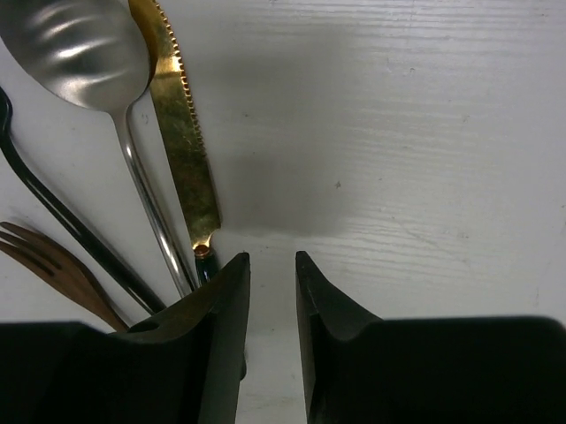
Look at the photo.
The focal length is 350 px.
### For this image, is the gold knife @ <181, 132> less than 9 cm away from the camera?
No

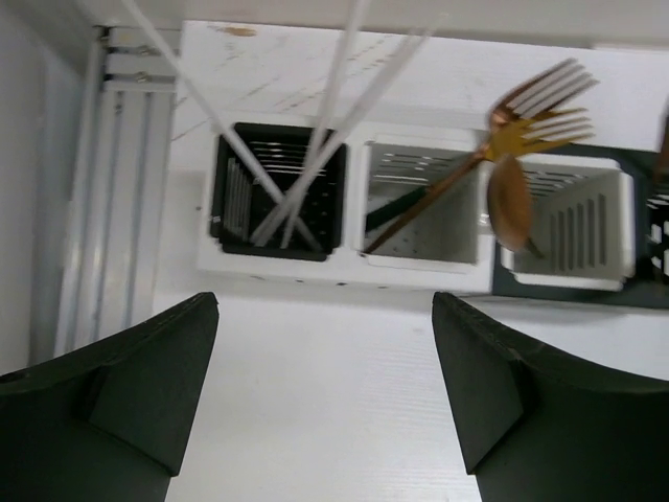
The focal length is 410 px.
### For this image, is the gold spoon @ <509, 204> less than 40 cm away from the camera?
Yes

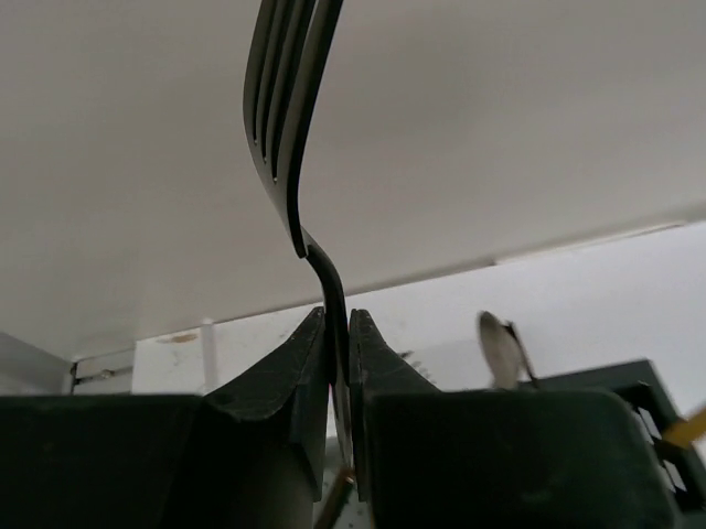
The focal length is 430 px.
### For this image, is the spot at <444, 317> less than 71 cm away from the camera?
Yes

